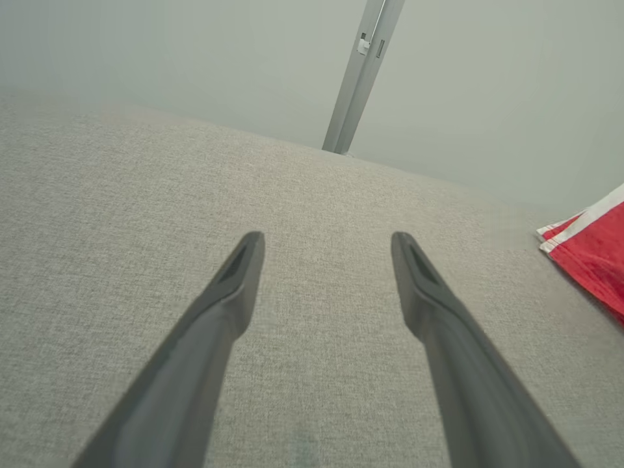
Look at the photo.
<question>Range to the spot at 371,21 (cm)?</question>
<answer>60.5 centimeters.</answer>
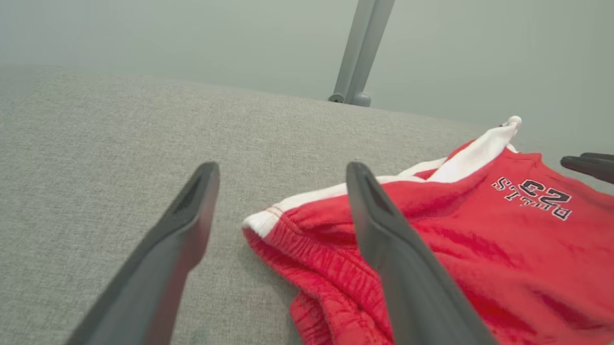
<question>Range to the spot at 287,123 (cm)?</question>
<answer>32.0 centimeters.</answer>
